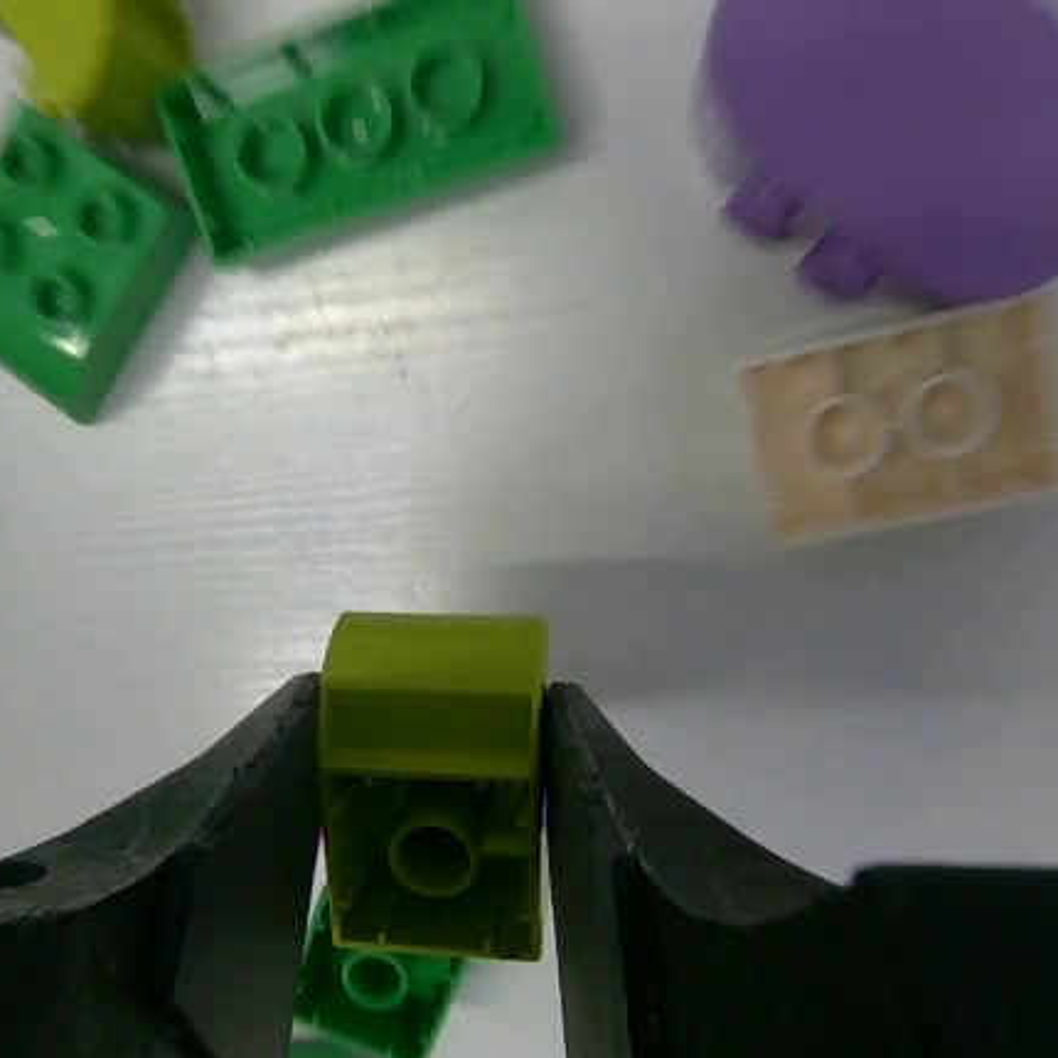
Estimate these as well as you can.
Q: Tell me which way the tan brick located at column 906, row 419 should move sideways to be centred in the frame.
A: left
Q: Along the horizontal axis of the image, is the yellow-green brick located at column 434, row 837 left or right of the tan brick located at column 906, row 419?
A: left
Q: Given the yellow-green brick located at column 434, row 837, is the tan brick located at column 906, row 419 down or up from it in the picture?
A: up
